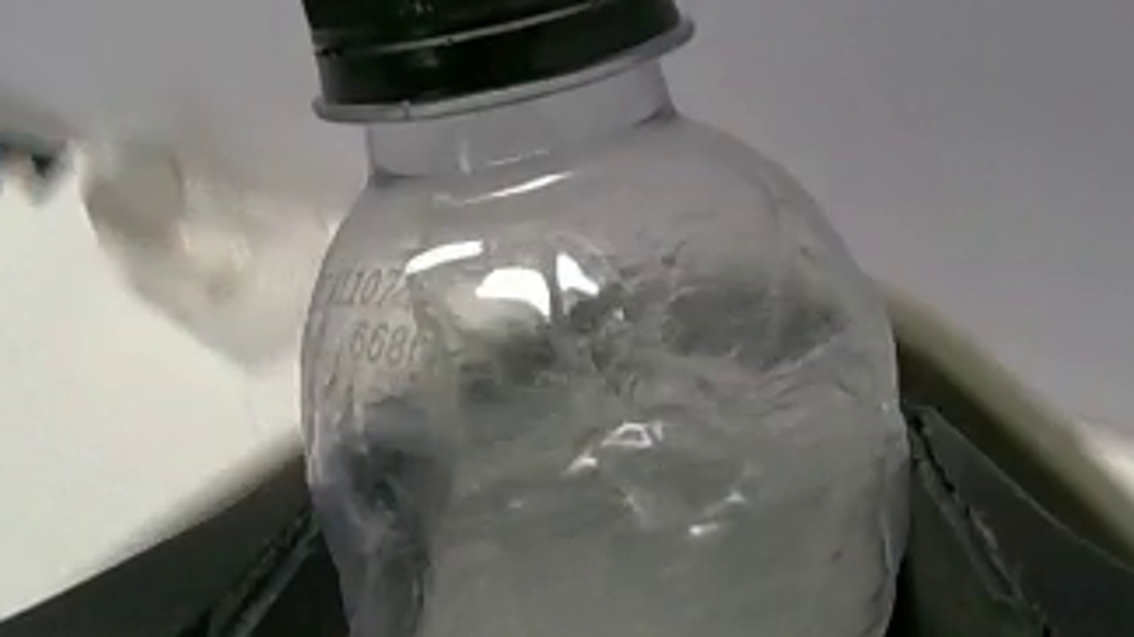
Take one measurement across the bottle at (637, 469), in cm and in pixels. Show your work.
True span ≈ 5.0 cm
Edge pixels: (313, 493), (903, 451)
Apparent span = √((903 - 313)² + (493 - 451)²) = 591 px
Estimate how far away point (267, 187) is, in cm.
74.2
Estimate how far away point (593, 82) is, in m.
0.107
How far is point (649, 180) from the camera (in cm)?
10.9
